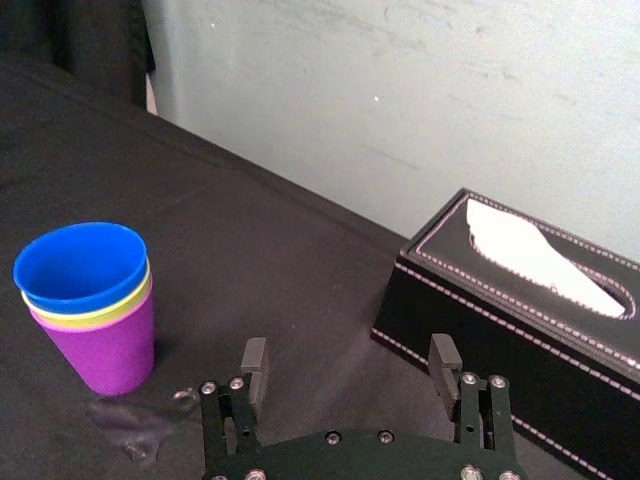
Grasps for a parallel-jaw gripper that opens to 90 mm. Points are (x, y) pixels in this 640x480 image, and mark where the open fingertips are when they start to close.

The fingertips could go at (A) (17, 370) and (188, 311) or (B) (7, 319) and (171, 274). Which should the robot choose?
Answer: B

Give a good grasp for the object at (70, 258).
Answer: [[8, 322], [169, 272]]

